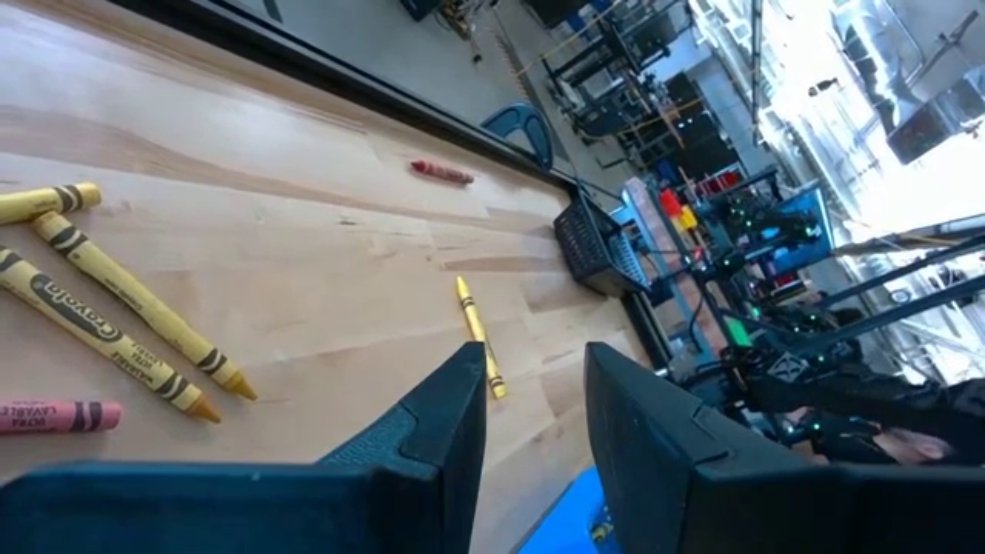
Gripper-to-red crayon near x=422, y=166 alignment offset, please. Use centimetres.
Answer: Left 7.2cm and up 0.4cm
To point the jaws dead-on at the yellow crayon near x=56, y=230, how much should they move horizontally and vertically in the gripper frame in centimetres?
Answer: Left 15.7cm and up 1.5cm
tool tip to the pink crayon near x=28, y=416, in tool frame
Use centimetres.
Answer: Left 14.0cm, down 2.6cm and forward 1.9cm
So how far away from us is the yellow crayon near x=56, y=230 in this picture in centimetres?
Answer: Approximately 16.4cm
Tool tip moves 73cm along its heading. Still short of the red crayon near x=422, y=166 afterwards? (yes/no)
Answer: No
